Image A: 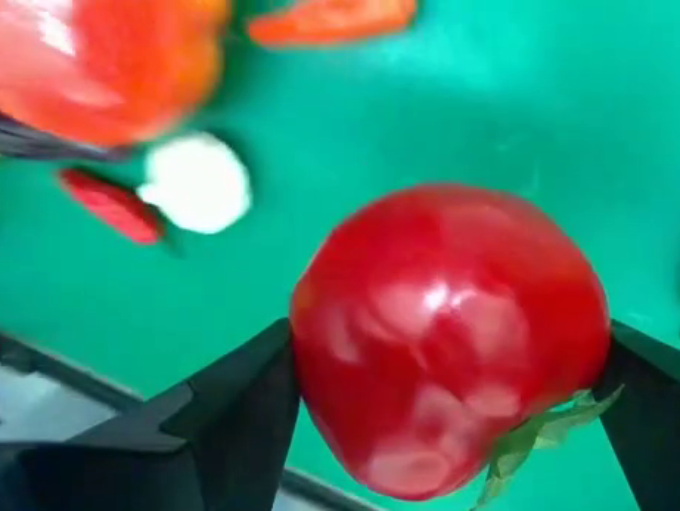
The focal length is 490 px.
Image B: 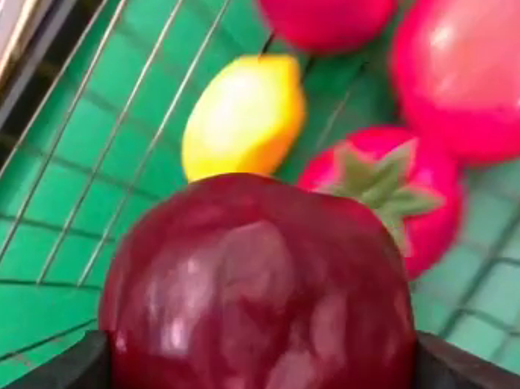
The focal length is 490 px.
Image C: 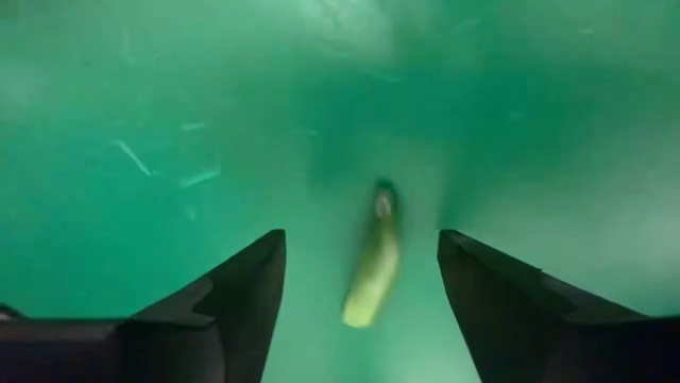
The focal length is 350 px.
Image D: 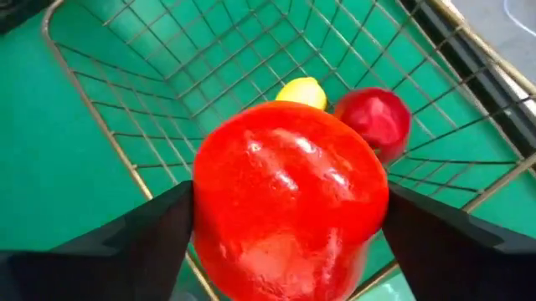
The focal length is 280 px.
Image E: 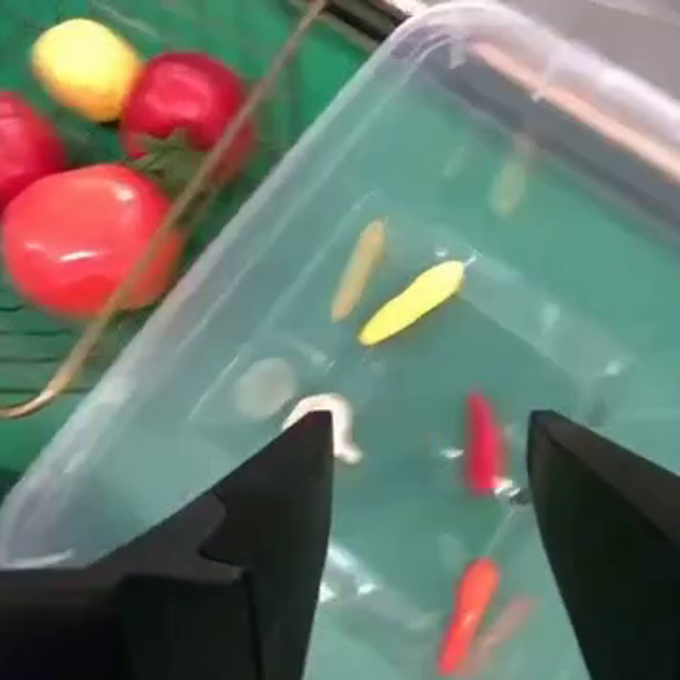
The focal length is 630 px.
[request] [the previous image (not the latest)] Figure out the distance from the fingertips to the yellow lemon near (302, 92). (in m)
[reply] The fingertips are 0.16 m from the yellow lemon near (302, 92).
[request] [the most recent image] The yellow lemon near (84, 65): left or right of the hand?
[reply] It's left for the yellow lemon near (84, 65).
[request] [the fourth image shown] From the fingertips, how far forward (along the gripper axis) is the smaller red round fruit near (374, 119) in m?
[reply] 0.12 m more.
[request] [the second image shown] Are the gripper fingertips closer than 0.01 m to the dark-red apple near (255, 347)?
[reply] No
